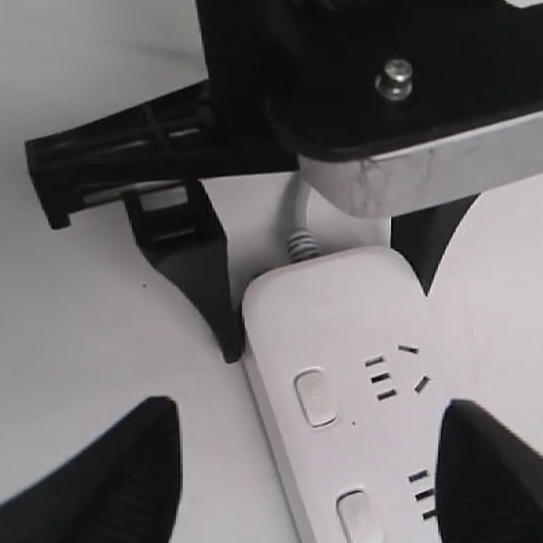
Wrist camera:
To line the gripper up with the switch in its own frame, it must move 72 mm down.
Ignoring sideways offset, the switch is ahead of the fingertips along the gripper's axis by 77 mm.
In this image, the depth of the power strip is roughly 238 mm.
